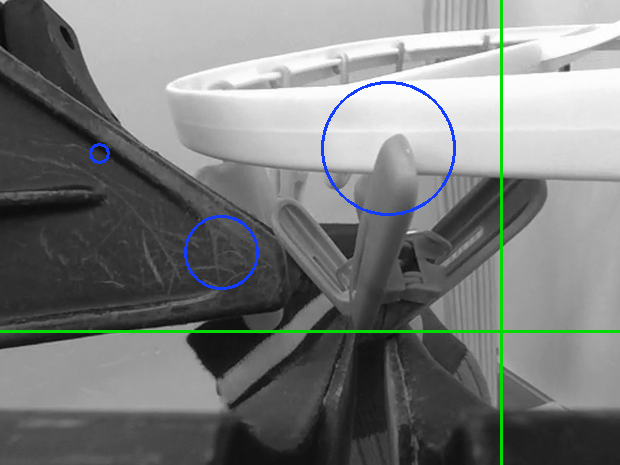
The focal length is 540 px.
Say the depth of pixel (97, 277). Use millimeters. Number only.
95
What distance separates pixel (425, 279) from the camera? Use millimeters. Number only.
116
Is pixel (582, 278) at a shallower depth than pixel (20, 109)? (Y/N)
N.
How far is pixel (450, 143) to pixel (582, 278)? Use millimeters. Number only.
554
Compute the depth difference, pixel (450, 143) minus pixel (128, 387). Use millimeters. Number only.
-510
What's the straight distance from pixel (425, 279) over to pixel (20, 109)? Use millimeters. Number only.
82
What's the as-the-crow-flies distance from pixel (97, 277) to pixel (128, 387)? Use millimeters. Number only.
558
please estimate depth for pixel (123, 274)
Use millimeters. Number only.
95
